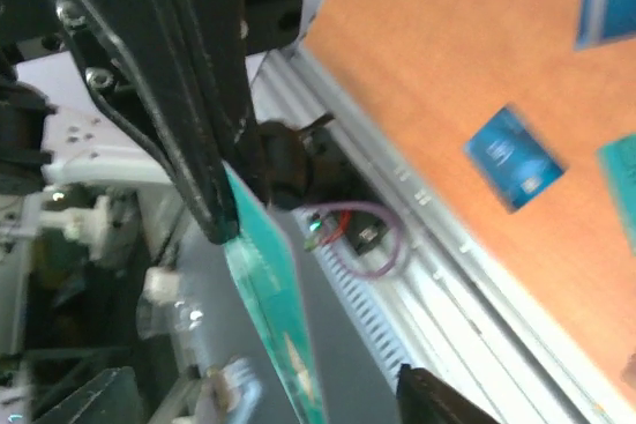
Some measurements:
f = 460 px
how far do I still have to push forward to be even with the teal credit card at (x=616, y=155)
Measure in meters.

About 0.250 m.

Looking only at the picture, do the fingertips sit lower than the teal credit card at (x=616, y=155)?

Yes.

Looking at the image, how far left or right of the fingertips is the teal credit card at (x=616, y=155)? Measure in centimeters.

Approximately 25.5 cm right.

